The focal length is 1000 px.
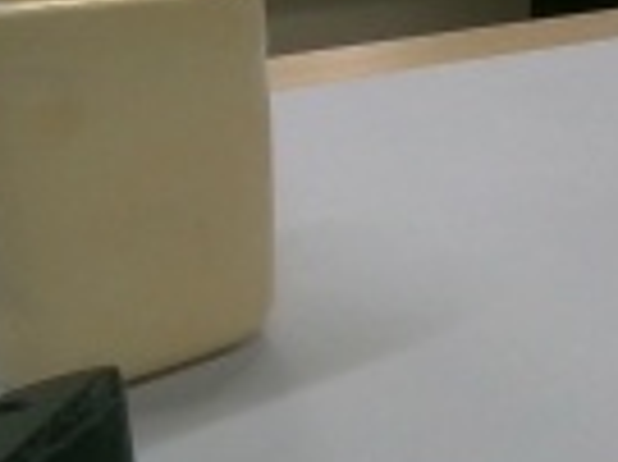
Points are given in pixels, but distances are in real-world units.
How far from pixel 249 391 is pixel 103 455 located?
8.02 inches

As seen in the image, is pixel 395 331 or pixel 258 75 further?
pixel 395 331

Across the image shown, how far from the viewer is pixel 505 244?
0.369 m

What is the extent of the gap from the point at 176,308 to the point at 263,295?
29 millimetres

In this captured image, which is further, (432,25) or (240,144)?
(432,25)

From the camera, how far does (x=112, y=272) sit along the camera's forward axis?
27.2 centimetres

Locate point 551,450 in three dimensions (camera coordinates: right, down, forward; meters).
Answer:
(0.067, 0.061, 0.265)

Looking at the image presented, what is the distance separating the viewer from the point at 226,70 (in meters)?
0.266

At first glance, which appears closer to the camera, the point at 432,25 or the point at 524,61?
the point at 524,61

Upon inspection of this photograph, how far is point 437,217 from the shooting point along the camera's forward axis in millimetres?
388

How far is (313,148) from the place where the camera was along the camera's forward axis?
44.5 centimetres

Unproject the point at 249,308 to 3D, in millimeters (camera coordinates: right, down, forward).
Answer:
(-17, 23, 302)

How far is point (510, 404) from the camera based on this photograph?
283 millimetres

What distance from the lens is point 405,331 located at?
318 mm

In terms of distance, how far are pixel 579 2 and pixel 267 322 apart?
4.511ft

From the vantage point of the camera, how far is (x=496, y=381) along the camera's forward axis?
0.965 feet

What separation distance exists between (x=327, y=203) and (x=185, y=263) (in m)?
0.124

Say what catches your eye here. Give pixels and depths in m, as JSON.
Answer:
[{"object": "cup", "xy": [89, 134], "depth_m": 0.253}]
